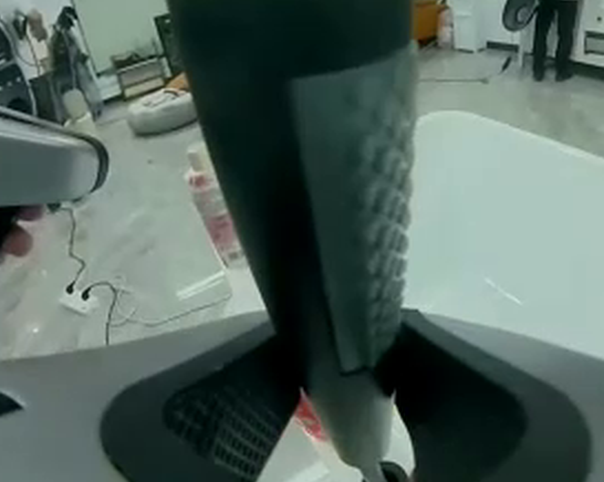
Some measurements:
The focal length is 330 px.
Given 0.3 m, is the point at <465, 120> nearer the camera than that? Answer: No
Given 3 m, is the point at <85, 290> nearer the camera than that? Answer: Yes
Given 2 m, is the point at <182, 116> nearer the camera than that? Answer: No
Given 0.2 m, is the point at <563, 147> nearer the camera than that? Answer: No
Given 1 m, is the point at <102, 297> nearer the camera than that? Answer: No
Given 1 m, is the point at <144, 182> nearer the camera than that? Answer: No
